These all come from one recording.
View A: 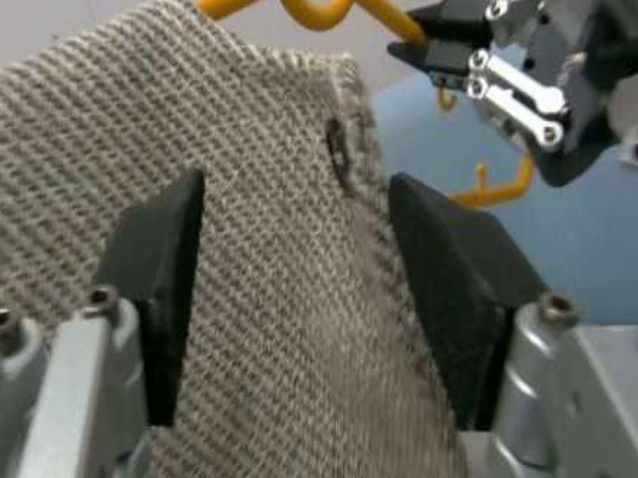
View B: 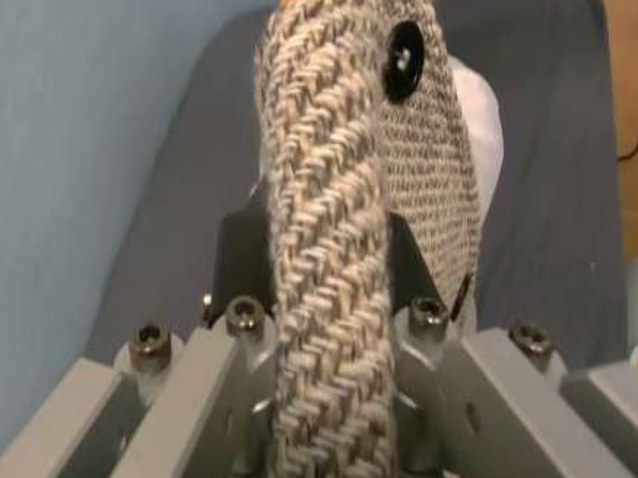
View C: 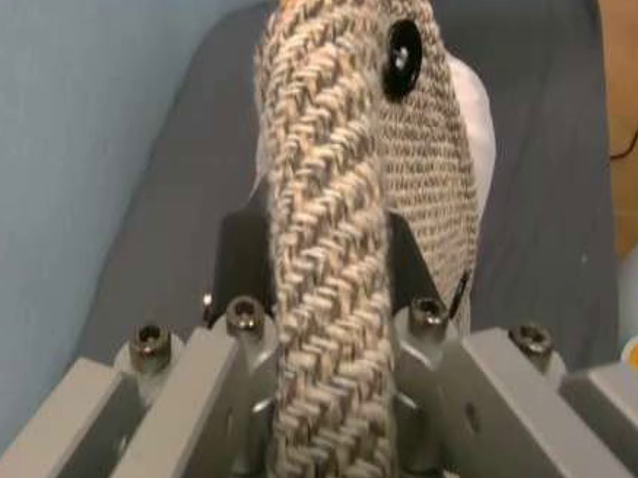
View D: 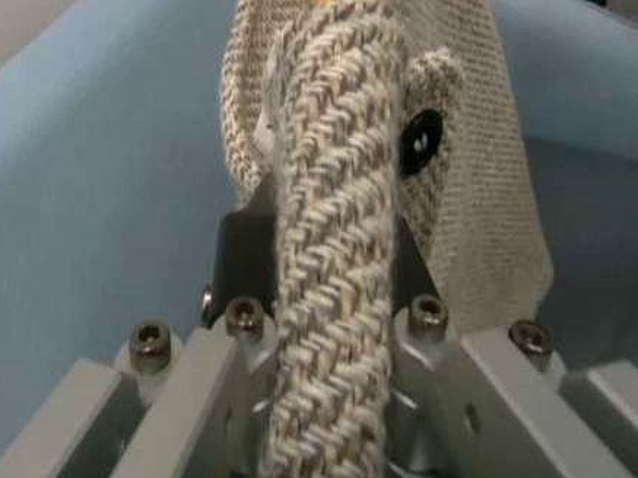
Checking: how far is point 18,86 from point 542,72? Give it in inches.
26.7
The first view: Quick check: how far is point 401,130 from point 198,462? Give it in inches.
23.6
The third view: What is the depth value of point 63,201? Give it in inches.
22.3
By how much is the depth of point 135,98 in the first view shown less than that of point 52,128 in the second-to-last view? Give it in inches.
14.8
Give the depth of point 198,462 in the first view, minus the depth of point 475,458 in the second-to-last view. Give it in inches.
3.7
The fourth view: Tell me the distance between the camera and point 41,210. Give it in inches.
19.1
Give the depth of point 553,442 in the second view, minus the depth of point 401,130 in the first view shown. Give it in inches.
-25.7
